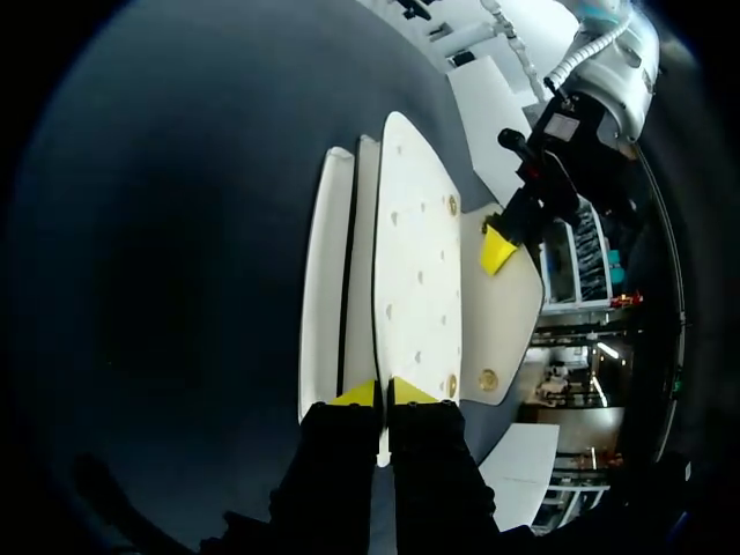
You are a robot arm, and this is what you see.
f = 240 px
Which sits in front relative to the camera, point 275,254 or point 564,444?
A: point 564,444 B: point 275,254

B

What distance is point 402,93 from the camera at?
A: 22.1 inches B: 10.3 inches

B

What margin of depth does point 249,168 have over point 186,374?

1.3 inches

